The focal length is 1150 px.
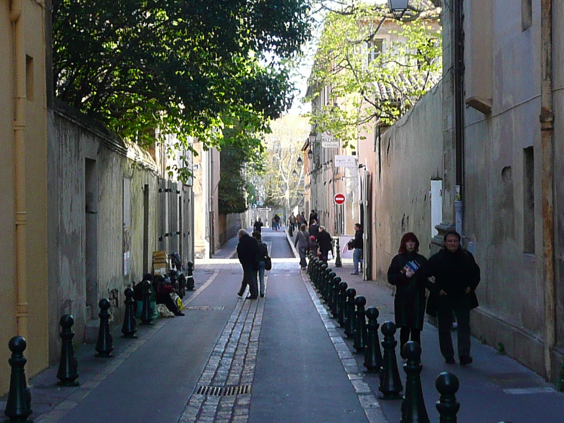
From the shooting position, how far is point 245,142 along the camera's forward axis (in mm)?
33313

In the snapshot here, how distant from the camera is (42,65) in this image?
14844 millimetres

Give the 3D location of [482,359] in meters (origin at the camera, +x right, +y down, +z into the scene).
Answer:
(2.74, 2.02, 15.90)

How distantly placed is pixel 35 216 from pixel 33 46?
2.13m

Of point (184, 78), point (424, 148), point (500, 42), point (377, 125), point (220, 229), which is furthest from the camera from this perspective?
point (220, 229)

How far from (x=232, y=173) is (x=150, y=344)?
57325mm

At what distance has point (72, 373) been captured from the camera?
13339mm

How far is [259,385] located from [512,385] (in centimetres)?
295

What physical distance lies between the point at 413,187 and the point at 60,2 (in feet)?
35.1

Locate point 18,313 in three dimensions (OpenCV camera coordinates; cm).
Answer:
(-302, 116, 1322)

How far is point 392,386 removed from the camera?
1272 centimetres

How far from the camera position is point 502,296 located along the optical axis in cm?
1695

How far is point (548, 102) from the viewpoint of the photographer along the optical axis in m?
13.7

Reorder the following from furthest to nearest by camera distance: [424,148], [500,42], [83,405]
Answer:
[424,148] → [500,42] → [83,405]

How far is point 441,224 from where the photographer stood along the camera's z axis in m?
20.7

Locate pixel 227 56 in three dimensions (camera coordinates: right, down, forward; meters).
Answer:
(-1.04, -2.99, 22.14)

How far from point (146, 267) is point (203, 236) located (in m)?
34.9

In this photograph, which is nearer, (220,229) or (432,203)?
(432,203)

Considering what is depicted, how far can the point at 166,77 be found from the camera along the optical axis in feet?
69.8

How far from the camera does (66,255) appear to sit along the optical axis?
16.2 m

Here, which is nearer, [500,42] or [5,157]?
[5,157]

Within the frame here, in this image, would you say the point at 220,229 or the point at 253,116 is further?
the point at 220,229

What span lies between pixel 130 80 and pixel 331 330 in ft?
20.2
